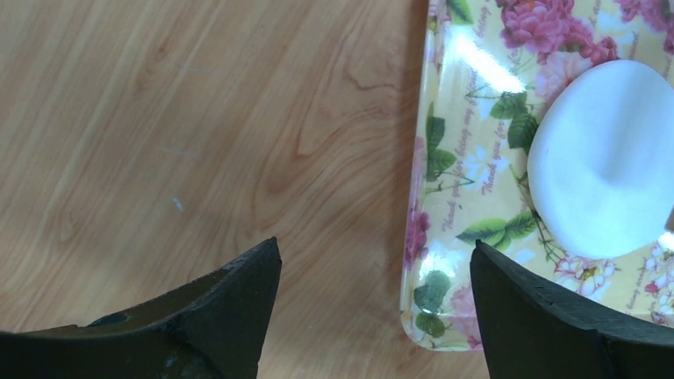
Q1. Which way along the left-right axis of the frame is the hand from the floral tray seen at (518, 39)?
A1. left

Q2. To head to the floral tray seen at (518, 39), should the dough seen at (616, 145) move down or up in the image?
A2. up

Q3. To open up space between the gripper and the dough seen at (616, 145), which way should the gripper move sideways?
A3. left

